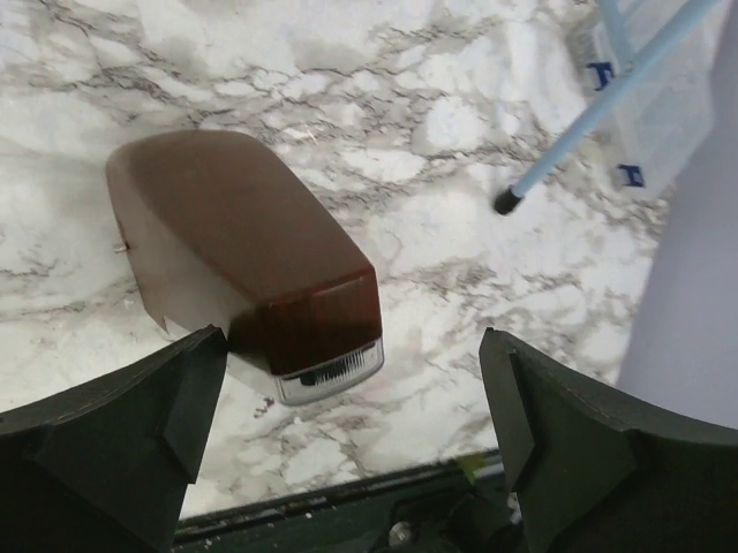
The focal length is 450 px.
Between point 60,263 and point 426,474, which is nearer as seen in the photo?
point 60,263

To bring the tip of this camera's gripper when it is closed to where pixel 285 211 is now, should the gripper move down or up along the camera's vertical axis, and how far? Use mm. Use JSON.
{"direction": "up", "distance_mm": 46}

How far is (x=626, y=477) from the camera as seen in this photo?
0.220ft

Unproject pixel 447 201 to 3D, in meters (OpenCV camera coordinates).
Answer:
(0.066, -0.071, 0.397)

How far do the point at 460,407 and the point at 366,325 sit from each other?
14.41 inches

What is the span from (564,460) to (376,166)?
29.3cm

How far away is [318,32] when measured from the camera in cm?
30.2

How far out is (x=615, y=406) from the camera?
0.08m

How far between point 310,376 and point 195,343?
1.42 inches

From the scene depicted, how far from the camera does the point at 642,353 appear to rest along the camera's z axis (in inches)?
25.04

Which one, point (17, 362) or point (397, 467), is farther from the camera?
point (397, 467)

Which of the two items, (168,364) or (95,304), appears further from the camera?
(95,304)

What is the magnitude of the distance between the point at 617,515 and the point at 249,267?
0.373 feet

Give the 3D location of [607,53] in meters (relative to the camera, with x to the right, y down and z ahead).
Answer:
(0.207, -0.202, 0.395)

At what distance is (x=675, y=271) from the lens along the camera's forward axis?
609 mm

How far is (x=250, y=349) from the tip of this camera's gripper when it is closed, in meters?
0.03

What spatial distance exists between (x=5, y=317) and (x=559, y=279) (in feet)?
1.62

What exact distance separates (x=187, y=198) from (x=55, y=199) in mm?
130

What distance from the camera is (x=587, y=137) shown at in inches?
18.57

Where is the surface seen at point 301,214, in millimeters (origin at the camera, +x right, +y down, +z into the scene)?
(-27, -25, 171)

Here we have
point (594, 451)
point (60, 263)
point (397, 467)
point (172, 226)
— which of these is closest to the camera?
point (594, 451)

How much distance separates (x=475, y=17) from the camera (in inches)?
14.26

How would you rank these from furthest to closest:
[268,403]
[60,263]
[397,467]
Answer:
[397,467] > [268,403] > [60,263]

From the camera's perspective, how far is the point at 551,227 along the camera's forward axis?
18.89 inches

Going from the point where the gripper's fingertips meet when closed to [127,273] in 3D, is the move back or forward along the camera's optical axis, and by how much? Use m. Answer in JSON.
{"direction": "forward", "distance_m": 0.132}

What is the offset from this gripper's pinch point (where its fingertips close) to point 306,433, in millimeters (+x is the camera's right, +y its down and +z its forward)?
(-50, 111, 236)

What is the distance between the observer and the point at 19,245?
0.25 metres
